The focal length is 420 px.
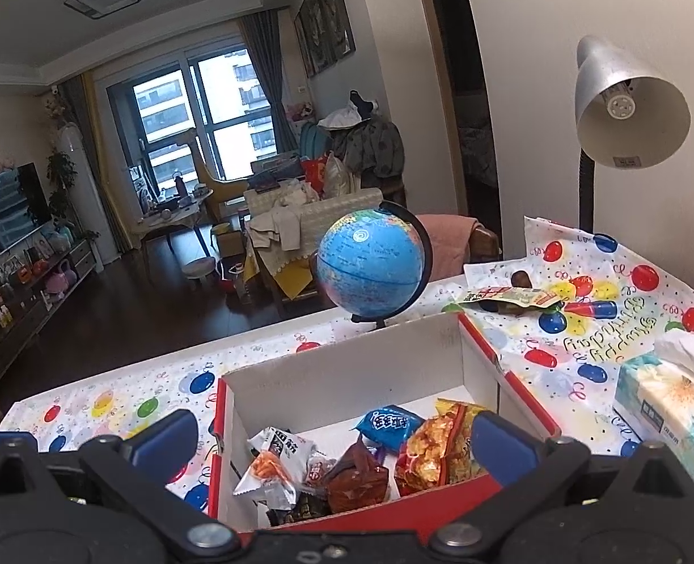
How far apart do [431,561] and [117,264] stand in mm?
4944

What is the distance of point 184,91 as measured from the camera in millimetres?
4404

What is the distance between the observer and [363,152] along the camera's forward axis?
2.117 metres

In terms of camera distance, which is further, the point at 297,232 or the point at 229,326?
the point at 229,326

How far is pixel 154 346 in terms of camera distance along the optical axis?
2.363 m

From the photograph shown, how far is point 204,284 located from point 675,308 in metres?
3.057

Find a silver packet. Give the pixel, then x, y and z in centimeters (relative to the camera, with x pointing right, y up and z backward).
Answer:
(269, 462), at (-6.9, -16.1, -35.1)

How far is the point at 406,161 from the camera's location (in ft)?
7.169

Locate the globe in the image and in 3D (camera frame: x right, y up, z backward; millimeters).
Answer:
(371, 270), at (29, 14, -497)

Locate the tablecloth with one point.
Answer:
[686,292]

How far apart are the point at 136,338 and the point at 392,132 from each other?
79.53 inches

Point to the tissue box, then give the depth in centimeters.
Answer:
(686, 417), 28.0 centimeters

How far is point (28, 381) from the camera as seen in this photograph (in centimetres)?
222.2

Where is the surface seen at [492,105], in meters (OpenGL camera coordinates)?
(0.428, 0.528, -1.123)

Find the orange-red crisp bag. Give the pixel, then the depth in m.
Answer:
(436, 457), 0.325 m

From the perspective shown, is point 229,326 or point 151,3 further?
point 151,3

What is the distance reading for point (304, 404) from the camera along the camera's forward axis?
0.475 m

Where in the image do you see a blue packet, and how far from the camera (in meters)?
[391,423], 0.419 meters

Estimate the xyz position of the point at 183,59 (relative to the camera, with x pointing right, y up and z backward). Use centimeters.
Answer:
(-187.5, 265.2, -420.8)

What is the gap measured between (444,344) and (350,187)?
1.817 metres

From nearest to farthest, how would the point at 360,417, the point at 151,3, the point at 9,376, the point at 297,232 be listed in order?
the point at 360,417 → the point at 297,232 → the point at 9,376 → the point at 151,3

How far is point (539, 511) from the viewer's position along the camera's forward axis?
0.201ft

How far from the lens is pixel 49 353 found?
2.553 metres
